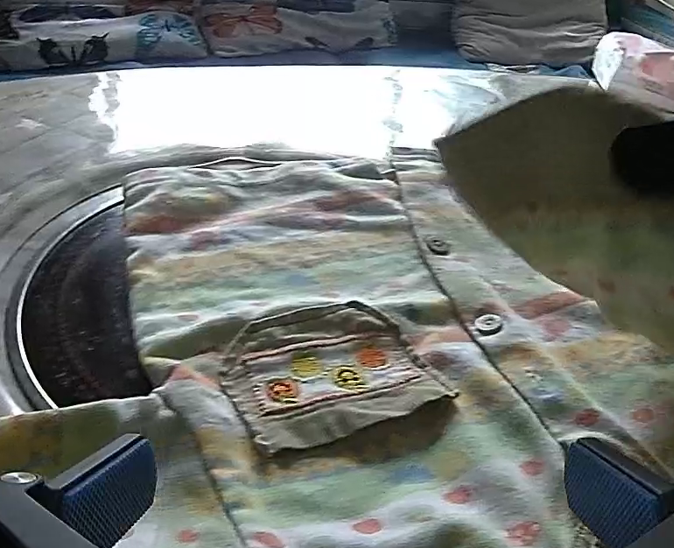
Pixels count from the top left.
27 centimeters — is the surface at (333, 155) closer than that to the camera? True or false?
False.
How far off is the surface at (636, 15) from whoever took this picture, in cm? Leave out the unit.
213.5
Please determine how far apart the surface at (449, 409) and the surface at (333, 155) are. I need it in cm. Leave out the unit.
23.9
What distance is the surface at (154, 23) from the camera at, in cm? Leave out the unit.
163.6
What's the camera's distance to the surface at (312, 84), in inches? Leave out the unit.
22.3
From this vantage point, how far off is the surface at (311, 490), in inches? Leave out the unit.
8.5
